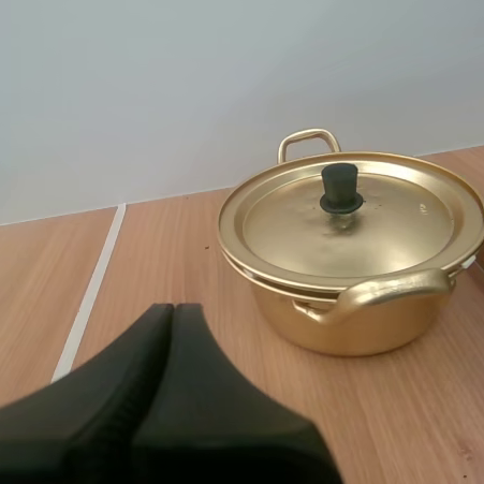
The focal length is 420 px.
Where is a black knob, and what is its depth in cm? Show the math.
Position in the image: (339, 188)
Edge pixels: (341, 163), (341, 214)
Apparent span = 214 - 163 = 51 px
Real span ≈ 3.2 cm
Depth = focal length * real span / apparent span = 420 * 3.2 / 51 = 26.4 cm
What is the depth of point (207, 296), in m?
0.335
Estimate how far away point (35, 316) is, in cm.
35.1
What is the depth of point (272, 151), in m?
0.472
